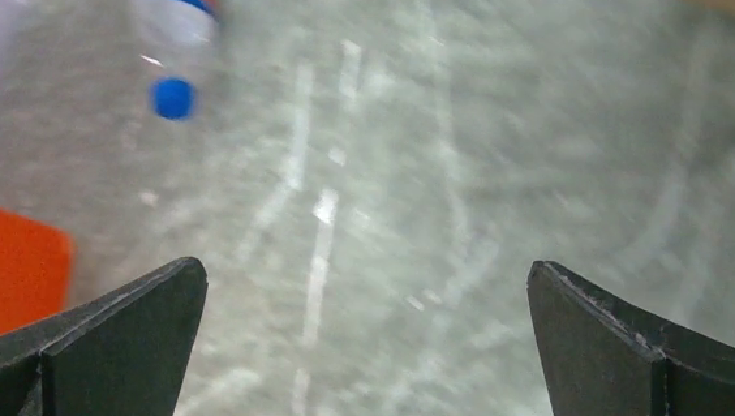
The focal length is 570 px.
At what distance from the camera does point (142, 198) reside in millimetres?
472

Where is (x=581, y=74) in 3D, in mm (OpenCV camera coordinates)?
(120, -75, 311)

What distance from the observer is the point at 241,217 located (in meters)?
0.409

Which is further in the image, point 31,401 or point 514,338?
point 514,338

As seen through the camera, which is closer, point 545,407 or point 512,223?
point 545,407

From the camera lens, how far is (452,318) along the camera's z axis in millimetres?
306

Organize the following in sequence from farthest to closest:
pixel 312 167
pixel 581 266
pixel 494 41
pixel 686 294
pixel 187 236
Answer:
1. pixel 187 236
2. pixel 312 167
3. pixel 494 41
4. pixel 581 266
5. pixel 686 294

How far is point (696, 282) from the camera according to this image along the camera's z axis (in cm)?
25.2

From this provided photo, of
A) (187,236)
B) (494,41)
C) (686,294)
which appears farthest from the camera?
(187,236)

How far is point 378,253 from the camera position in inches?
13.46

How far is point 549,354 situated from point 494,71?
0.242 m

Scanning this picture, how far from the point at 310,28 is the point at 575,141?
0.753ft

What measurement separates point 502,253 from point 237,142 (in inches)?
9.05

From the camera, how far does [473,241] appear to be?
313 millimetres

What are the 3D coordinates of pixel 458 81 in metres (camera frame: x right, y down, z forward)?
(0.057, -0.079, 0.352)

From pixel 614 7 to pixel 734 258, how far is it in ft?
0.506

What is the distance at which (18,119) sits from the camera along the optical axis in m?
0.625

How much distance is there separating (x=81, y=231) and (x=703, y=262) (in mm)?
474

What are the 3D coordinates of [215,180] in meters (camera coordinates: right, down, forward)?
(-0.115, -0.021, 0.435)

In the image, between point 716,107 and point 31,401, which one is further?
point 716,107

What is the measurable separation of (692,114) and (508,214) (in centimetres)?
10.4

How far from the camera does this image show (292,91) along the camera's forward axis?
1.390 feet

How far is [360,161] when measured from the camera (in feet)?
1.217
